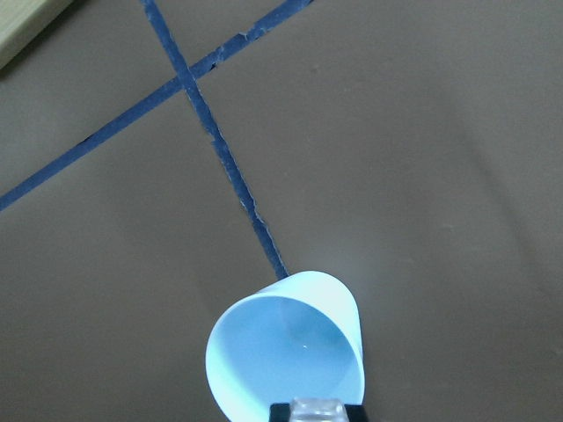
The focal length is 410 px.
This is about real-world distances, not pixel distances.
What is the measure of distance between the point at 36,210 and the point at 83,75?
0.116 m

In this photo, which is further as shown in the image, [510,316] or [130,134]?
[130,134]

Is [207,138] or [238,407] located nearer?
[238,407]

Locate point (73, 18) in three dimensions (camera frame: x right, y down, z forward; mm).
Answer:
(-154, -141, 298)

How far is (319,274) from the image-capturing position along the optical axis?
0.847ft

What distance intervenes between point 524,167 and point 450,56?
75mm

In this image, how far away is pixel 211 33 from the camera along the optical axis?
270 mm

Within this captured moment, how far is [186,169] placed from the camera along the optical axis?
28.6 centimetres

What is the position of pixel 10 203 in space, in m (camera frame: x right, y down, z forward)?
(-0.225, -0.005, 0.335)

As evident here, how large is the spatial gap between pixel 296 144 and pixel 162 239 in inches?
4.78

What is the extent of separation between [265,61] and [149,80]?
0.086 metres

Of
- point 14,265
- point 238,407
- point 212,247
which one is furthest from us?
point 14,265

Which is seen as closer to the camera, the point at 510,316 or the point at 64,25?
the point at 510,316

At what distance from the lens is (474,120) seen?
0.760 ft

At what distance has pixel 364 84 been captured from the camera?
0.246m

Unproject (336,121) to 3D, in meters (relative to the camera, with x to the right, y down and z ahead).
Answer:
(0.034, -0.055, 0.253)

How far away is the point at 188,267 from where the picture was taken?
294 millimetres

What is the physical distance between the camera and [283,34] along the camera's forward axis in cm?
25.6

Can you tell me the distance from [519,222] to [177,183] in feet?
0.719

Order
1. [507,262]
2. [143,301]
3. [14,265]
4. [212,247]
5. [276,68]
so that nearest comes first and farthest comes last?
[507,262]
[276,68]
[212,247]
[143,301]
[14,265]

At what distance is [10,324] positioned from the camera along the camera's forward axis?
1.148 feet

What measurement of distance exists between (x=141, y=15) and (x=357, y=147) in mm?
177

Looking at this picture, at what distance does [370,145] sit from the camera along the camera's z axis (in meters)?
0.249
